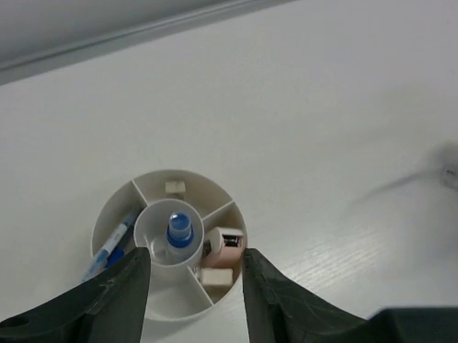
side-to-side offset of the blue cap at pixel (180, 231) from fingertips Left: 16 mm.
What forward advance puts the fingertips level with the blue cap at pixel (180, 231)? Approx. 89 mm.
